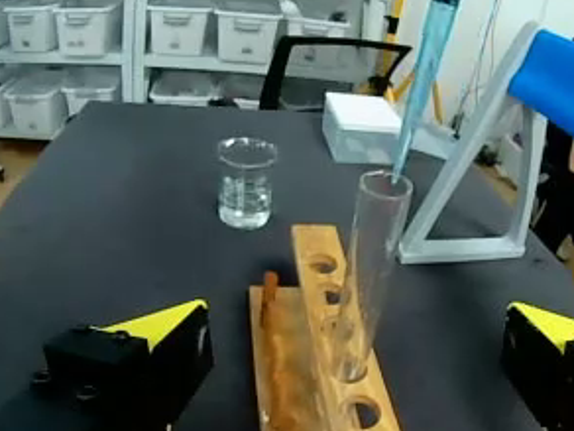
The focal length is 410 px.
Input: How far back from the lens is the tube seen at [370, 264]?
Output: around 16.9 cm
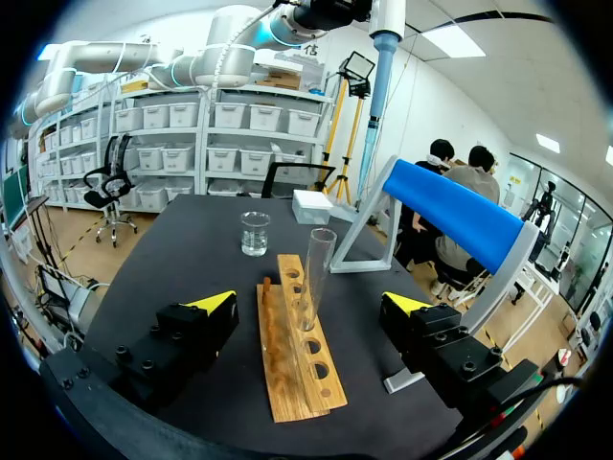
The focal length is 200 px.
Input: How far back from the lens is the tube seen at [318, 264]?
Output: around 16.2 cm
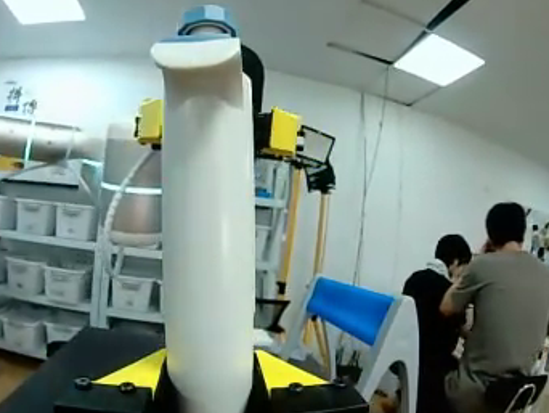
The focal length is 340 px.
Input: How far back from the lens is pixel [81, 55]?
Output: around 254.9 cm
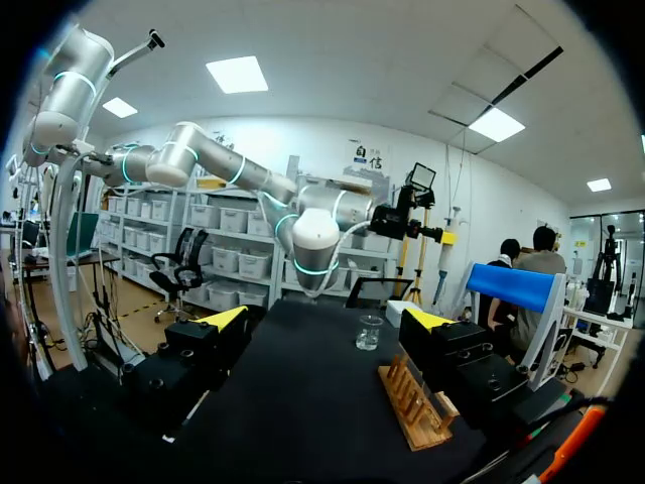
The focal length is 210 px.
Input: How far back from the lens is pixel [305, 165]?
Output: around 255.6 cm
